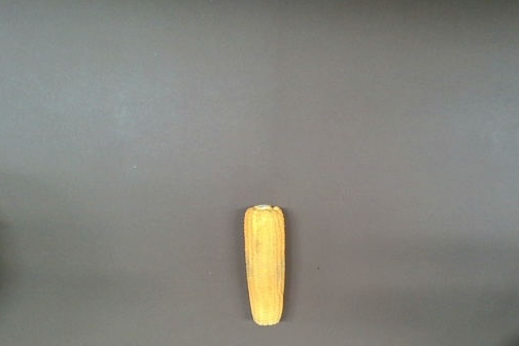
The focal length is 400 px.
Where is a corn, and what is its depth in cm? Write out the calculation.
Pixel: (264, 218)
Endpoints: (264, 205), (264, 324)
Span in the image = 324 - 205 = 119 px
Actual span ≈ 15.6 cm
Distance = focal length * actual span / span in the image = 400 * 15.6 / 119 = 52.4 cm
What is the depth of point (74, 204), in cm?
54.0
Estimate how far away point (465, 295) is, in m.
0.536
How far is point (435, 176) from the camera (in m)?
0.516
